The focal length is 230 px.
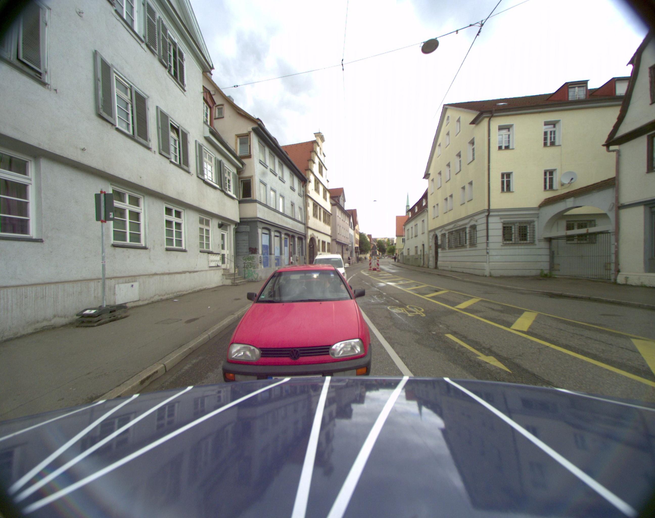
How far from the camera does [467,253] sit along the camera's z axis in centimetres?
1816

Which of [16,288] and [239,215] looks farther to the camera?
[239,215]

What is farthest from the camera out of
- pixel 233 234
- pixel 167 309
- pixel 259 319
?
pixel 233 234

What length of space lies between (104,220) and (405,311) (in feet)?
25.9

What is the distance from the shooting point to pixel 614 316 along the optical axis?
6.17m

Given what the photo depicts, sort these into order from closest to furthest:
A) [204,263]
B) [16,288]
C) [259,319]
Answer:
[259,319]
[16,288]
[204,263]

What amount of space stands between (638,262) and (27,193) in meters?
19.9

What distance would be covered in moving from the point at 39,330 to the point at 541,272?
72.3ft

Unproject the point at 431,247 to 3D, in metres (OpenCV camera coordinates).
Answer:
(11.84, -1.64, 26.49)

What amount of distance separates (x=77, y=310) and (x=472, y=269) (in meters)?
20.4

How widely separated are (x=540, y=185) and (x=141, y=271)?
21.7m

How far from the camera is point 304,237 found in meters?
23.7

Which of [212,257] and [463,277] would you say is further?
[463,277]

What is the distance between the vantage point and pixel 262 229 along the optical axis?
14868mm

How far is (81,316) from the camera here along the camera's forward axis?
5229 mm

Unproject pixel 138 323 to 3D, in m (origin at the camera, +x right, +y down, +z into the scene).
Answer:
(-4.66, 1.52, 5.65)

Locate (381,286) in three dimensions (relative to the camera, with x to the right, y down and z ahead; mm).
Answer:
(2932, 1390, 12823)

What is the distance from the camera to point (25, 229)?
4.50 metres

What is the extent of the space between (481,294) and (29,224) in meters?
13.7

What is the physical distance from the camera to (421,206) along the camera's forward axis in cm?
3402

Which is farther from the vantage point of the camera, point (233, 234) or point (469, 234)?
point (469, 234)

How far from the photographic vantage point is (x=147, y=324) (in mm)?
5606

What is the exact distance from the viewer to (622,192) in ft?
34.0
